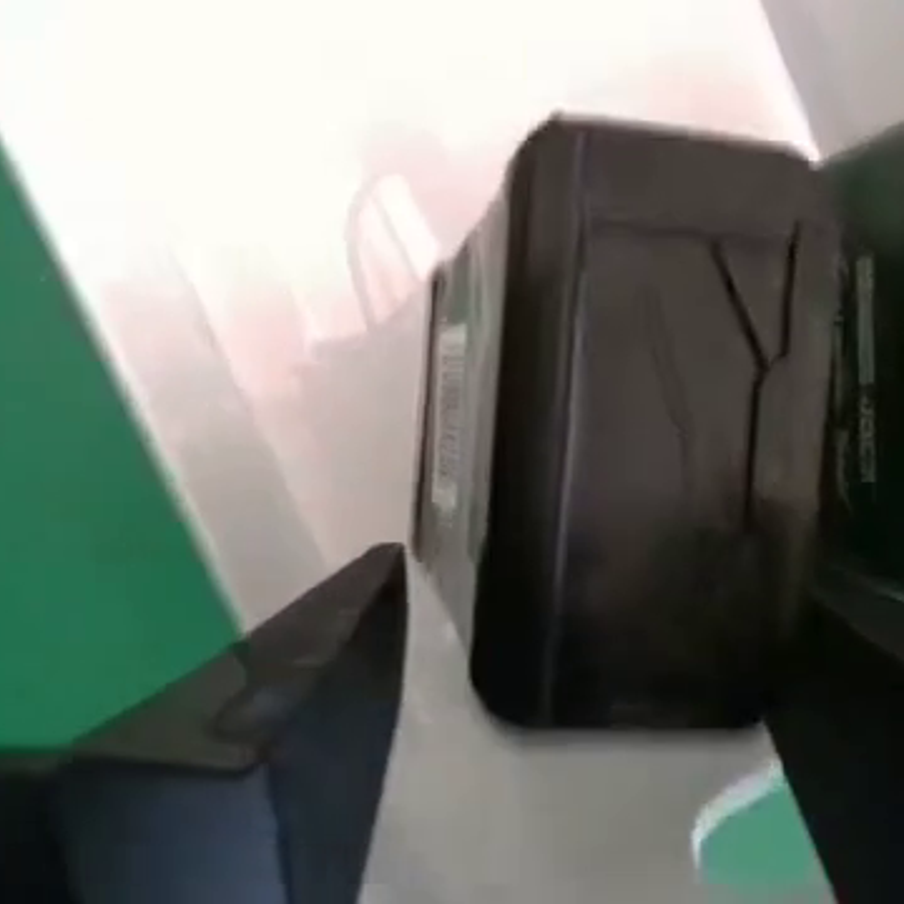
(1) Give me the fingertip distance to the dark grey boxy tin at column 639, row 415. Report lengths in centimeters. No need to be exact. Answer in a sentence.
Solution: The gap between the jaw tips and the dark grey boxy tin at column 639, row 415 is about 4 cm.
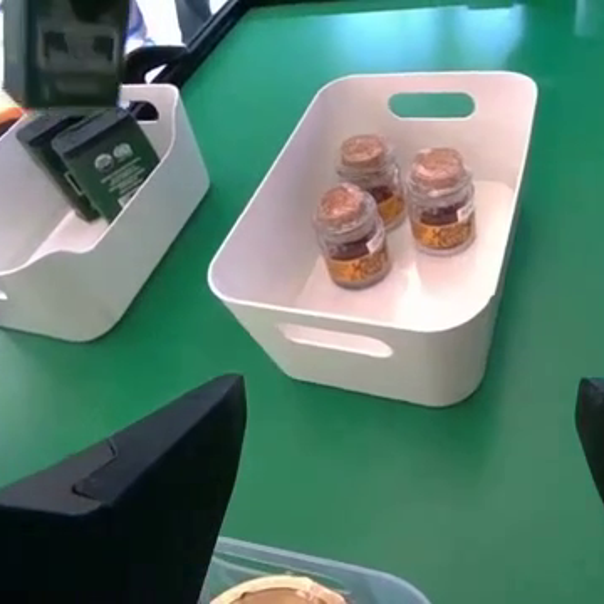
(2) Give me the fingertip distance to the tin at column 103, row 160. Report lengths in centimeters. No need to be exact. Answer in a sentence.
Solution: The gap between the jaw tips and the tin at column 103, row 160 is about 36 cm.
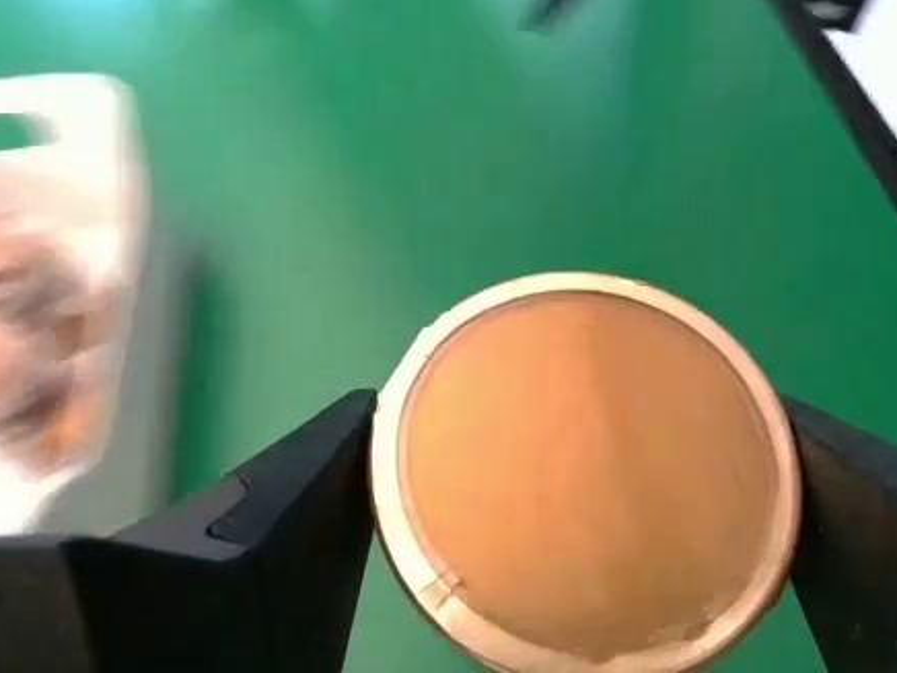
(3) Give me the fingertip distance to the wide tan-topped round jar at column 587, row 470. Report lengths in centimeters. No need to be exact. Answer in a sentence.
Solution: The gap between the jaw tips and the wide tan-topped round jar at column 587, row 470 is about 2 cm.
